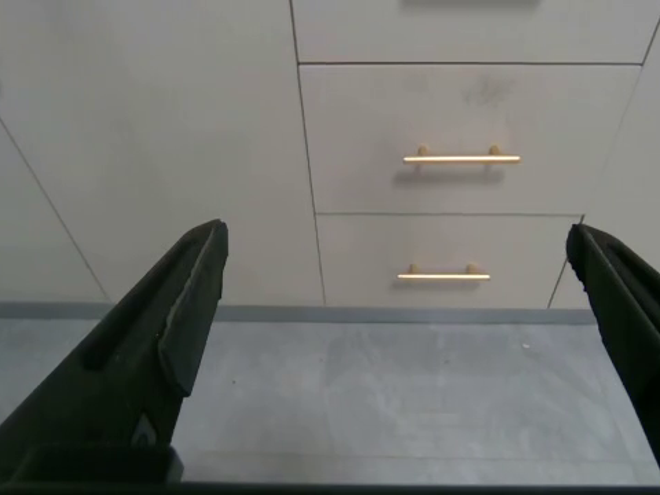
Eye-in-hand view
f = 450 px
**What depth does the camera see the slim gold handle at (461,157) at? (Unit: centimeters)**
I'd estimate 61.1 centimeters.

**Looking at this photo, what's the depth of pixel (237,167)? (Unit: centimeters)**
67.0 centimeters.

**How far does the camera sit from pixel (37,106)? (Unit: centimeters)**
I'd estimate 62.8 centimeters.

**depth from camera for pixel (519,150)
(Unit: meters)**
It's 0.608 meters away.

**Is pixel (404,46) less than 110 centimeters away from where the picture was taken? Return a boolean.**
true

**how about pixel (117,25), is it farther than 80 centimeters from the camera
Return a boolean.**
false

